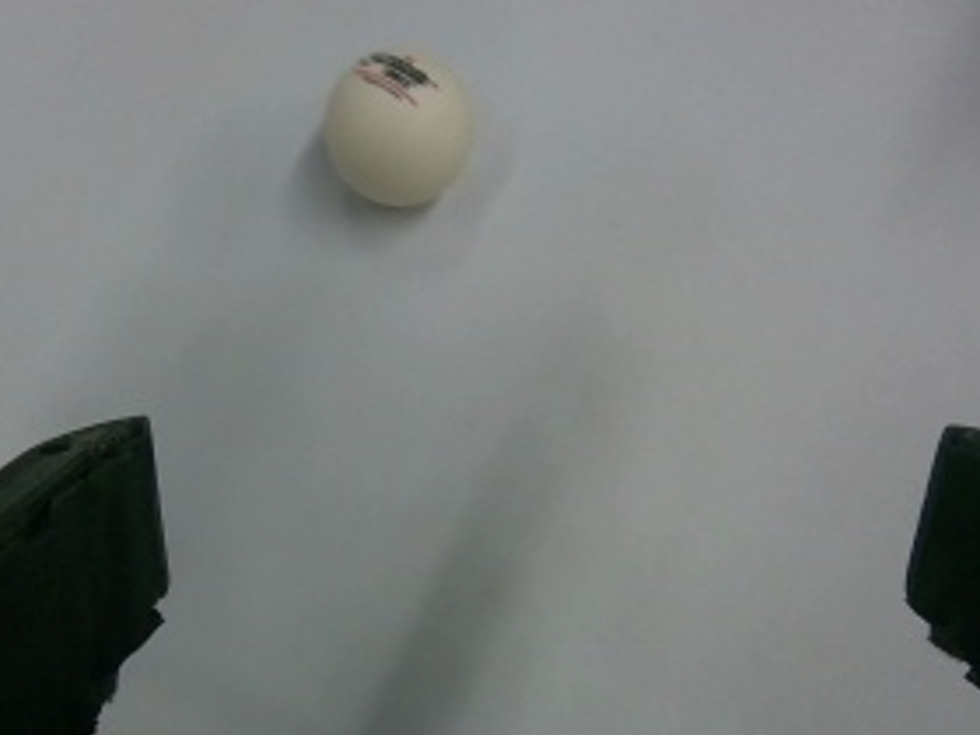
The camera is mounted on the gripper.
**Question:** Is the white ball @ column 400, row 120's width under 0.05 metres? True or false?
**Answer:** True.

